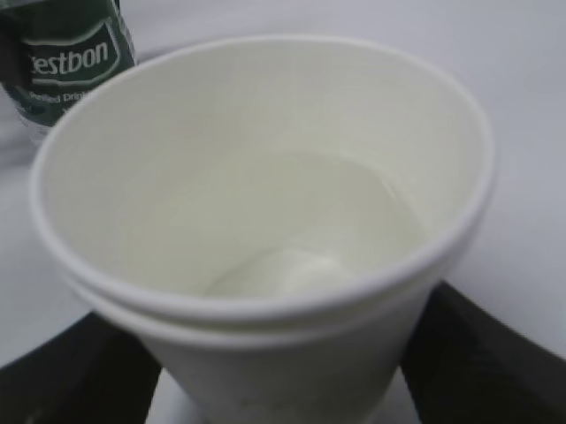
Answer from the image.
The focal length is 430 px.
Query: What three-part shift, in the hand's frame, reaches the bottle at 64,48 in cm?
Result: 6.3 centimeters to the left, 6.0 centimeters up and 3.9 centimeters forward
